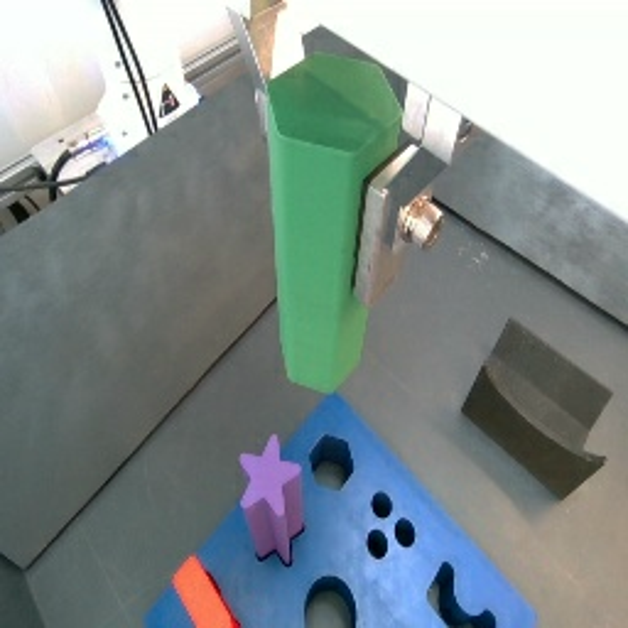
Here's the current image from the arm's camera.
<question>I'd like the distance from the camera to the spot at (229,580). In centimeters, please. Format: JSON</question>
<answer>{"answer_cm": 32.3}</answer>
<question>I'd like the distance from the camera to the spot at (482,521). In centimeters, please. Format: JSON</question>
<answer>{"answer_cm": 39.2}</answer>
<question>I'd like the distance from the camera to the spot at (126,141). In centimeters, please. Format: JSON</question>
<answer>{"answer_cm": 54.8}</answer>
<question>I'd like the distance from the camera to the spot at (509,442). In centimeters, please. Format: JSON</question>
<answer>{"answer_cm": 41.7}</answer>
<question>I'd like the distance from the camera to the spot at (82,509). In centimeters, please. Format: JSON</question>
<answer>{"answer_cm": 39.9}</answer>
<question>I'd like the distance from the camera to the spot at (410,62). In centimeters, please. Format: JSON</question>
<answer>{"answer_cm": 7.9}</answer>
